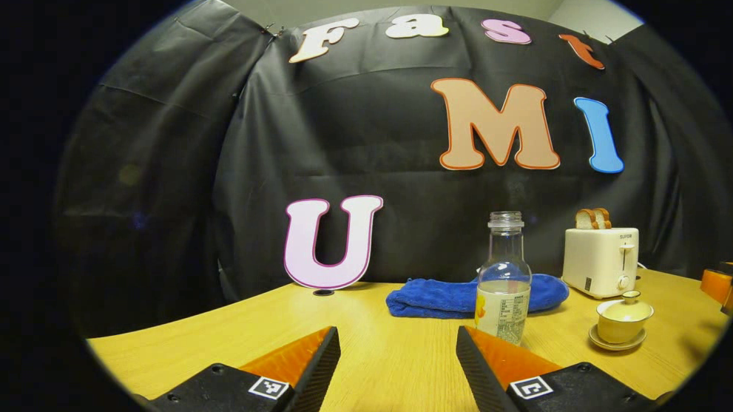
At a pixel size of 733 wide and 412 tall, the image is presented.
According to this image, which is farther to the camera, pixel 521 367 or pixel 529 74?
pixel 529 74

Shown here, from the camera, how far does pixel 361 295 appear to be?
1.781ft

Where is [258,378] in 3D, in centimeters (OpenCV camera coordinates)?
(-4.8, 7.5, 6.3)

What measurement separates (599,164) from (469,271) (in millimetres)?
532

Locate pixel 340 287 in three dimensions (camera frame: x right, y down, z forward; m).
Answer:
(-0.074, 0.241, 0.591)

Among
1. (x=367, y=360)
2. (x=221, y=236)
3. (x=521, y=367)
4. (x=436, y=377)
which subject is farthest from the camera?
(x=221, y=236)

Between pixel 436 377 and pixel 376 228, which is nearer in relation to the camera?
pixel 436 377

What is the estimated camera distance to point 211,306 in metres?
0.733

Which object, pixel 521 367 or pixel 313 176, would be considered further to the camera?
pixel 313 176

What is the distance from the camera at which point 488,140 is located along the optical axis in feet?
1.784

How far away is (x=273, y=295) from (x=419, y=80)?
816 mm

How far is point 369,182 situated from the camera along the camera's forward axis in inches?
26.09

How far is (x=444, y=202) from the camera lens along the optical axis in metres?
0.583

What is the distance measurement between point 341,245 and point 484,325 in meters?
0.509

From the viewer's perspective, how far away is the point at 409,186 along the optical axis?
620mm

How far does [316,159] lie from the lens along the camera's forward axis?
0.732m

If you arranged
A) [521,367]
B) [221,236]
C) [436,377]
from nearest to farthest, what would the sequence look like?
[521,367], [436,377], [221,236]

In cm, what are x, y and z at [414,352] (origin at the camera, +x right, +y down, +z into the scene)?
(5.6, 21.6, 24.9)

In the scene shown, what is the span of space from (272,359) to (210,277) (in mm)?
923

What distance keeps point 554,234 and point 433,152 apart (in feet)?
1.353

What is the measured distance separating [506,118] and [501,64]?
10.38 inches

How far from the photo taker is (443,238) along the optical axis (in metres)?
0.575

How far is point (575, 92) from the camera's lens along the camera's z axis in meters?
0.448
